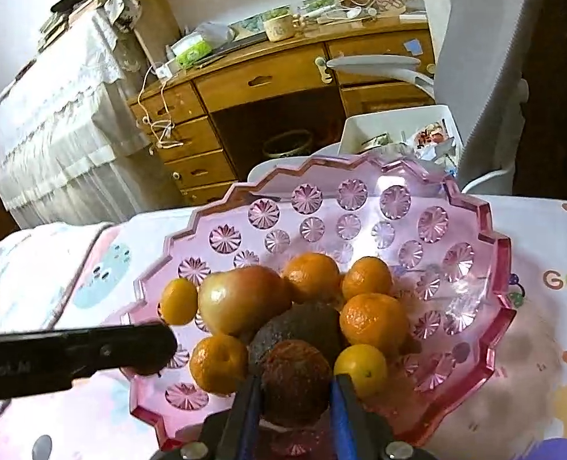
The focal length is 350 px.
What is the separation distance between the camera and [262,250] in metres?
0.323

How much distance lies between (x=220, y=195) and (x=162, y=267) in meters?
1.237

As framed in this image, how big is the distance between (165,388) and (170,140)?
130.9 cm

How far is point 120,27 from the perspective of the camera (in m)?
1.241

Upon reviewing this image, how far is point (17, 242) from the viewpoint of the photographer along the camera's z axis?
1.078 meters

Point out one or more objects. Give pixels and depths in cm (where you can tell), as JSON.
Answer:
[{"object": "apple", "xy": [242, 300], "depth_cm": 22.8}, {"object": "pink cut-glass bowl", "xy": [482, 243]}, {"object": "wooden desk", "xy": [270, 77], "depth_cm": 107.5}, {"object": "dark avocado", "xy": [299, 326], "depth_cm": 20.0}]

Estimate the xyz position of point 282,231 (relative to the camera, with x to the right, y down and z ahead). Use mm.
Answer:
(-1, 1, 326)

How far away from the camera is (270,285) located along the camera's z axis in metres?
0.238

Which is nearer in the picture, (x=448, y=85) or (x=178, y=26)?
(x=448, y=85)

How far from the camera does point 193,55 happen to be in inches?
48.73

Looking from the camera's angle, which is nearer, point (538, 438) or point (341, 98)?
point (538, 438)

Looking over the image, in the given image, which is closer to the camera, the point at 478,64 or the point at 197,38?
the point at 478,64

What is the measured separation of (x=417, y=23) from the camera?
0.805 metres

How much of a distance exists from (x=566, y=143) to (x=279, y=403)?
2.527 feet

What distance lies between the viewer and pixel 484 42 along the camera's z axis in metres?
0.371

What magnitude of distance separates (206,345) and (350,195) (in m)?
0.181

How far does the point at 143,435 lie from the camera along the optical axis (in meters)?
0.236

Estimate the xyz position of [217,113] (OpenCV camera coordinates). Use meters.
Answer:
(-0.252, -0.454, 1.279)
